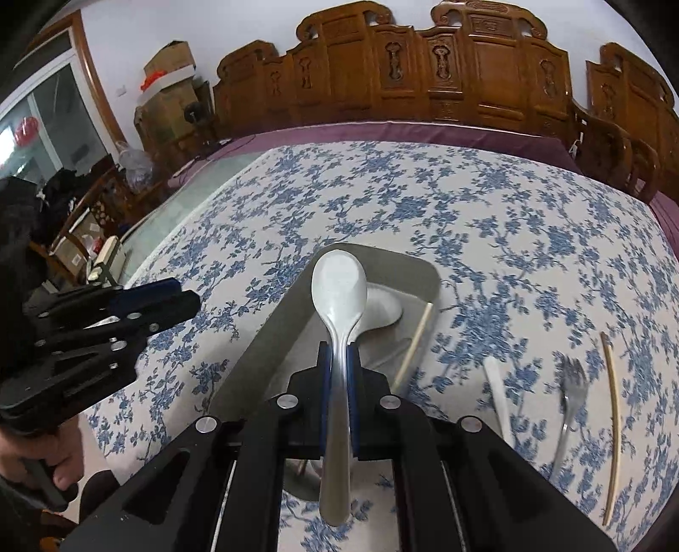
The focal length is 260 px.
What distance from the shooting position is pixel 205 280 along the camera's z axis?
14.08 inches

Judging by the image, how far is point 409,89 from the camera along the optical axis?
0.899 metres

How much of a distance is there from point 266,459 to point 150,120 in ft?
7.008

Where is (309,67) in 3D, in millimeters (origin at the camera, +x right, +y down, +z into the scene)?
(-151, -1160, 1017)

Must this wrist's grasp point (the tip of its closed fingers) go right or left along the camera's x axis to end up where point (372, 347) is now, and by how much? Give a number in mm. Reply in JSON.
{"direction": "right", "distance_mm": 31}

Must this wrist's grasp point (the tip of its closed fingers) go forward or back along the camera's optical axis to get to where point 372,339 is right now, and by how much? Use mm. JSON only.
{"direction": "forward", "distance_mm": 111}

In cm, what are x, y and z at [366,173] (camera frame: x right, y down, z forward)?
(5.3, -21.3, 45.8)

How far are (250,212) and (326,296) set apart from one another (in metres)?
0.375

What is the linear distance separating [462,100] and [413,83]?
0.231 m

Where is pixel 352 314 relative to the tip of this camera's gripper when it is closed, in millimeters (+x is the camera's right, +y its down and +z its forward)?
(6, -22, 10)

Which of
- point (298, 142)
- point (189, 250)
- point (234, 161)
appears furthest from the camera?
point (298, 142)

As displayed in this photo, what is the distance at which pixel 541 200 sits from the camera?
0.317m

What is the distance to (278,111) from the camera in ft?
4.150

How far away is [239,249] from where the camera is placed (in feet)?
1.273

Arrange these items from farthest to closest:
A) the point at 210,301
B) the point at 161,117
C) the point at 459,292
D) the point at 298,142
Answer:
the point at 161,117, the point at 298,142, the point at 210,301, the point at 459,292

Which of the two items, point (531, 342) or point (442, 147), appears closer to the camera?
point (531, 342)

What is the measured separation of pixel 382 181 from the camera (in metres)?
0.424

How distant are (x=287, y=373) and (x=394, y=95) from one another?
48.63 inches

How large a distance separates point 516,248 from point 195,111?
1837 mm

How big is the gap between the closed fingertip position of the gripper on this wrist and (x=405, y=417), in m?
0.061

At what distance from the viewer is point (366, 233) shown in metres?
0.343

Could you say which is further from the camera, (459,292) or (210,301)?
(210,301)

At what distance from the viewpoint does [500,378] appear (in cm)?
18.4

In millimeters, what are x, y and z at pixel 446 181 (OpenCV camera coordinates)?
(183, -177, 390)

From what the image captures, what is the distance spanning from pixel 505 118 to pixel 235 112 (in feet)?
5.252

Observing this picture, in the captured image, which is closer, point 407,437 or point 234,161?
point 407,437

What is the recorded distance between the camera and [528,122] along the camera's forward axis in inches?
27.98
